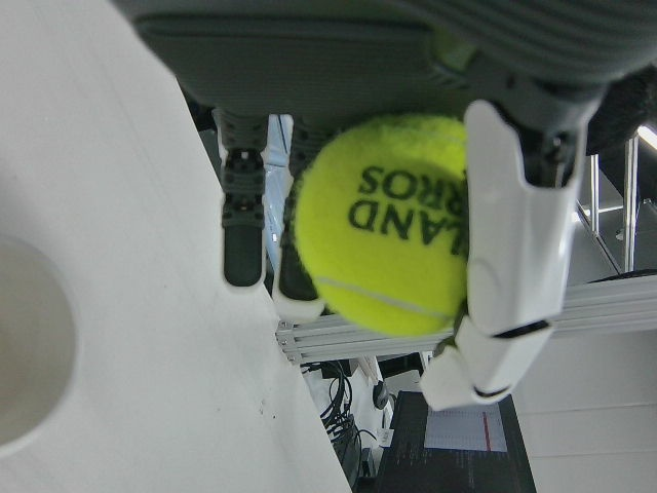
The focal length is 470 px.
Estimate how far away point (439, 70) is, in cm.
8.4
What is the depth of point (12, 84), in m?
0.33
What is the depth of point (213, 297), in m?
0.53
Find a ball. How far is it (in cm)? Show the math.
Pixel: (382, 228)
Opposite edges: (380, 117), (380, 331)
Apparent span = 331 - 117 = 214 px
Actual span: about 5.0 cm
Distance = focal length * actual span / apparent span = 470 * 5.0 / 214 = 11.0 cm
